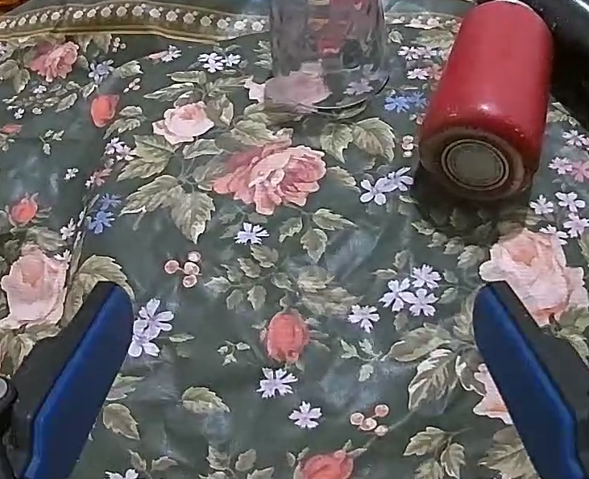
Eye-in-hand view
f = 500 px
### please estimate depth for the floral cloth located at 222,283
8.7 in

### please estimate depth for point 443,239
8.9 in

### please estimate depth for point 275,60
10.6 in

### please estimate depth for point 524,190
9.3 in

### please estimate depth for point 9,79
17.7 in

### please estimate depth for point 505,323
3.8 in

